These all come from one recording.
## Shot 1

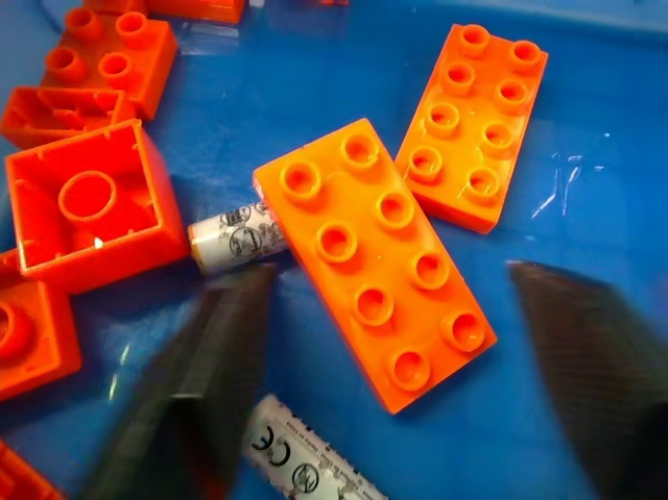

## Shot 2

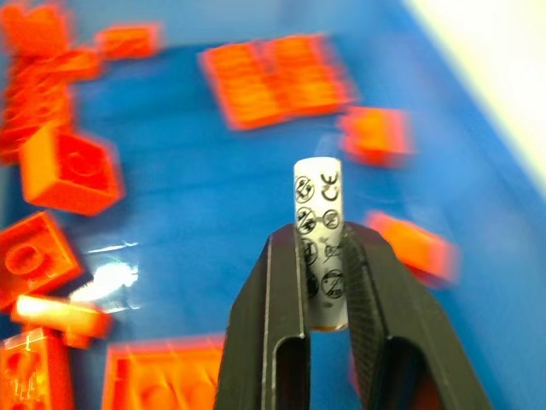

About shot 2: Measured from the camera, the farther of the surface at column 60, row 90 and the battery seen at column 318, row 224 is the surface at column 60, row 90.
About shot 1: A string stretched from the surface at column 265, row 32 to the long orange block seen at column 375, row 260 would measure 9 cm.
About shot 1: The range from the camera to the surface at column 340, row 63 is 14 cm.
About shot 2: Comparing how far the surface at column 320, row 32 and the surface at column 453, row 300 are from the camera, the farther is the surface at column 320, row 32.
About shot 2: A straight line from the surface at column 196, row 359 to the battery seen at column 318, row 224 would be 7 cm long.
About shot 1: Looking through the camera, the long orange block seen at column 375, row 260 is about 10 cm away.
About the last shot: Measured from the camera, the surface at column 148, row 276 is 16 cm away.
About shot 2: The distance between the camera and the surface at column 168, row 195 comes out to 18 cm.
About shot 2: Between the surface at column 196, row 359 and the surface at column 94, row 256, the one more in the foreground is the surface at column 196, row 359.
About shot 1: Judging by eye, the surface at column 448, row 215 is 11 cm from the camera.
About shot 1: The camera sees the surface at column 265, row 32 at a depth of 14 cm.
